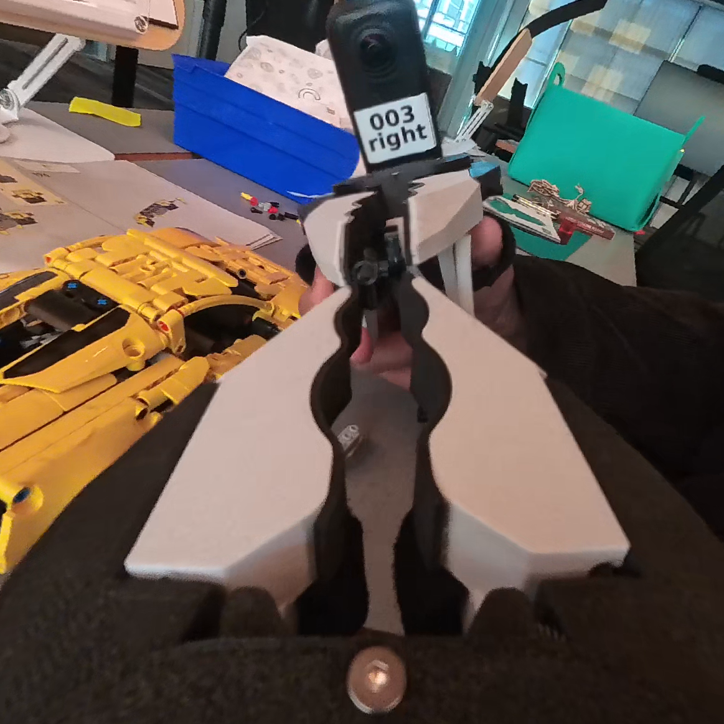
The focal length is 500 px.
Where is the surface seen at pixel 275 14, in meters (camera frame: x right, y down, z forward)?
(-0.229, -0.964, 1.329)

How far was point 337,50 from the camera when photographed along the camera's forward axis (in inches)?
9.28

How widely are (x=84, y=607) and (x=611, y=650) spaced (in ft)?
0.20

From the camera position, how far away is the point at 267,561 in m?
0.07

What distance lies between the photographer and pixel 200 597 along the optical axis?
6.4 cm

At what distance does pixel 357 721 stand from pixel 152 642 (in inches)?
1.00

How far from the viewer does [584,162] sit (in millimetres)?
1284

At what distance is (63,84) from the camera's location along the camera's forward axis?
2.89 metres

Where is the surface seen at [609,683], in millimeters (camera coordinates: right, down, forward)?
(25, 31, 50)

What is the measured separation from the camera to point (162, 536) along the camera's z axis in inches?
2.78

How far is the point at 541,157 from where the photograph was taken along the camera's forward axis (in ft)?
4.37

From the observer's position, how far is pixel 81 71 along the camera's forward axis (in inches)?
127.64

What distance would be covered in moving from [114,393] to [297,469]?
150 millimetres

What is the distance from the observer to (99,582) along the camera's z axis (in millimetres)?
66

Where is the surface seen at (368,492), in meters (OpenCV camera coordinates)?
(0.006, 0.066, 0.267)

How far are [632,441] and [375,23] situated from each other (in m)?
0.28
